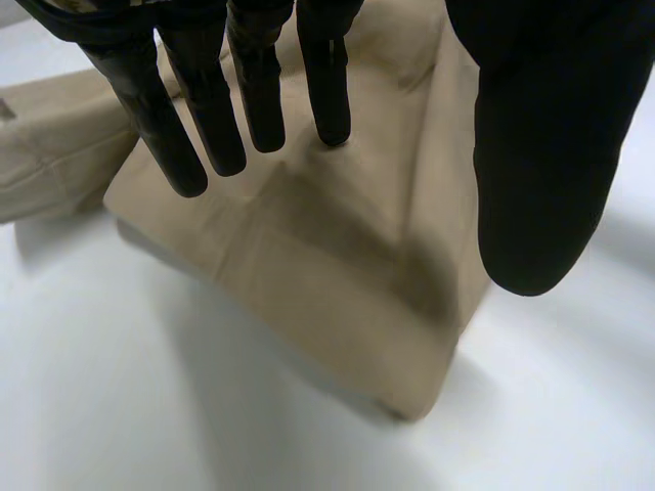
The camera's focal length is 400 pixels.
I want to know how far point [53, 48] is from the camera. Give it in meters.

0.513 meters

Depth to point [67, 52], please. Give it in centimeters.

49.1 centimeters

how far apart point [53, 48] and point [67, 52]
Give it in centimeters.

4.1 centimeters

